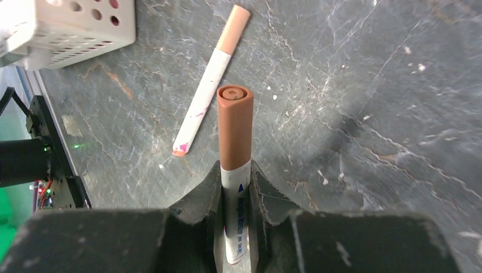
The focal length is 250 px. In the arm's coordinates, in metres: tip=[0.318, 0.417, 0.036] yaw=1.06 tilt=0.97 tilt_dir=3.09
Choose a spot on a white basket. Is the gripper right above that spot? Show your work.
White basket: pixel (62, 31)
Where the gripper would land: (257, 159)
Offset right in the image ≈ -0.139 m
Offset up in the image ≈ 0.096 m
Image right, in the arm's axes = (cos(yaw), sin(yaw)) = (cos(1.06), sin(1.06)) = (0.489, 0.872)
Image up, in the arm's axes = (-sin(yaw), cos(yaw)) = (-0.872, 0.489)
Move = offset right × image right + offset up × image up = -0.139 × (0.489, 0.872) + 0.096 × (-0.872, 0.489) = (-0.152, -0.074) m
Goal = tip + move = (0.318, 0.417) + (-0.152, -0.074) = (0.166, 0.343) m
Distance to move = √((-0.152)² + (-0.074)²) = 0.169 m
Lined up (within 0.02 m)? 0.169 ≥ 0.02, so no
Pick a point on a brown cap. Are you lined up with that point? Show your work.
Brown cap: pixel (235, 106)
Where the gripper would land: (257, 159)
Offset right in the image ≈ 0.039 m, ignoring height (the point only appears left of the landing spot because of the viewpoint)
Offset up in the image ≈ 0.030 m
Image right, in the arm's axes = (cos(yaw), sin(yaw)) = (cos(1.06), sin(1.06)) = (0.489, 0.872)
Image up, in the arm's axes = (-sin(yaw), cos(yaw)) = (-0.872, 0.489)
Move = offset right × image right + offset up × image up = 0.039 × (0.489, 0.872) + 0.030 × (-0.872, 0.489) = (-0.007, 0.049) m
Goal = tip + move = (0.318, 0.417) + (-0.007, 0.049) = (0.311, 0.466) m
Distance to move = √((-0.007)² + 0.049²) = 0.049 m
Lined up (within 0.02 m)? 0.049 ≥ 0.02, so no
